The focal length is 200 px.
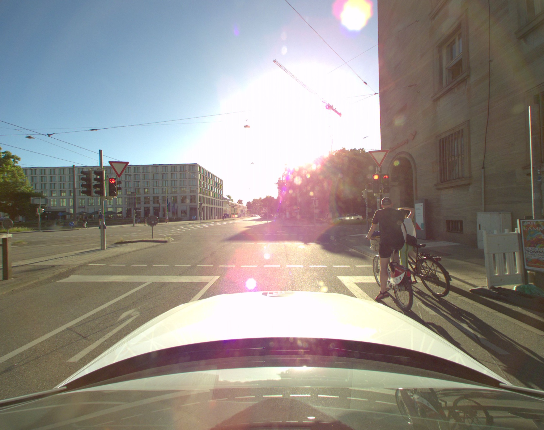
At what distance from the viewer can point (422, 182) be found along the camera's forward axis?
1043 cm

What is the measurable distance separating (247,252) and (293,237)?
20.4 ft

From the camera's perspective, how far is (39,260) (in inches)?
278

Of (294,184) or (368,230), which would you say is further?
(294,184)

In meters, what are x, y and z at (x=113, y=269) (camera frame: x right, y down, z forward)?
(-4.78, 1.61, 5.99)

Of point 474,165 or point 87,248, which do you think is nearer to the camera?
point 474,165

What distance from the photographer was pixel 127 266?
6328 mm

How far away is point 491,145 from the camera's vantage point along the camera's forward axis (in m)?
7.06

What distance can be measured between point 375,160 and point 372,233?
546cm

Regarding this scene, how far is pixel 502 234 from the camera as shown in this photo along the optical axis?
12.1 feet

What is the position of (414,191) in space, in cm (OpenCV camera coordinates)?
(749, -118, 1096)

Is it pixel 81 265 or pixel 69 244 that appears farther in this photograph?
pixel 69 244

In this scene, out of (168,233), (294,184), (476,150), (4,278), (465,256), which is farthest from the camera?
(294,184)

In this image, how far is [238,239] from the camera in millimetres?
13279

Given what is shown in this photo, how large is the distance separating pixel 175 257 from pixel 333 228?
52.1 feet

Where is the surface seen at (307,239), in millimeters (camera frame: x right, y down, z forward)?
(2062, 1609, 13118)

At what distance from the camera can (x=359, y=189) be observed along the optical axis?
4476cm

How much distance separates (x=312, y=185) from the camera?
1700 inches

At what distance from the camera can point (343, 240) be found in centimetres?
1195

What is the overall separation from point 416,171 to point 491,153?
12.5ft

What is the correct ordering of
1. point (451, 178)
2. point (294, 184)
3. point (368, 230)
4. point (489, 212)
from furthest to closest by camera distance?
point (294, 184) > point (451, 178) > point (489, 212) > point (368, 230)

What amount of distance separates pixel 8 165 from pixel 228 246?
2461 inches

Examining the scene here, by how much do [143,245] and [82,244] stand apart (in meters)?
5.19
